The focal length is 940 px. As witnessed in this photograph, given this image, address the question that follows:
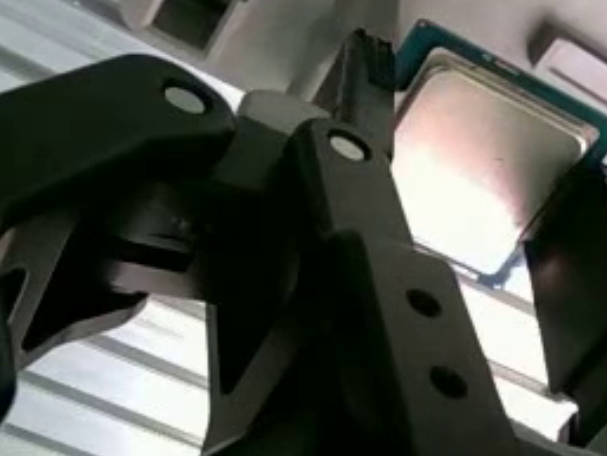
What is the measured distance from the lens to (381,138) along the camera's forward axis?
120mm

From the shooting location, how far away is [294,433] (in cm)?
8.0

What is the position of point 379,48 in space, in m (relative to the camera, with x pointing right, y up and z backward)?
(0.012, 0.028, -0.143)

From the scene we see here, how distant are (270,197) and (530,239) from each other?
0.061m

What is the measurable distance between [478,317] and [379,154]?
0.337 meters

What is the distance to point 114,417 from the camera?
49.3 cm

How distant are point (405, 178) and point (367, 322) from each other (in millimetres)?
68

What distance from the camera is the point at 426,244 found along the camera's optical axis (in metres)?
0.155

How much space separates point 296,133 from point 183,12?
23.5cm

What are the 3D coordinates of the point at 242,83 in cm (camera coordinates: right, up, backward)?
(-2.4, 5.7, -37.6)

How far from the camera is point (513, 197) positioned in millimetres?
149

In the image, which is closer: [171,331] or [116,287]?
[116,287]

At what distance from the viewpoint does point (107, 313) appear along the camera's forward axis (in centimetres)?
10.9

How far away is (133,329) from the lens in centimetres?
46.0

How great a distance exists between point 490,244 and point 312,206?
0.063m

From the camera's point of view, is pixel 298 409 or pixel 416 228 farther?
pixel 416 228

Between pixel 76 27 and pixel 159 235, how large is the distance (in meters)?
0.287

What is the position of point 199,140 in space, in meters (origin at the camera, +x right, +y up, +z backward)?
(-0.011, 0.010, -0.105)

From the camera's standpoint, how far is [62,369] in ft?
1.567

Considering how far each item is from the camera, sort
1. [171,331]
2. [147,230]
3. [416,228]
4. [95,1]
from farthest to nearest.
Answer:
[171,331] → [95,1] → [416,228] → [147,230]

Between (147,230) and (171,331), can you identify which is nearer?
(147,230)

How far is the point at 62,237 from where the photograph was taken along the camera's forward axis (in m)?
0.098

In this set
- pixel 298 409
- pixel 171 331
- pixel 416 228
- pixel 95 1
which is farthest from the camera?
pixel 171 331
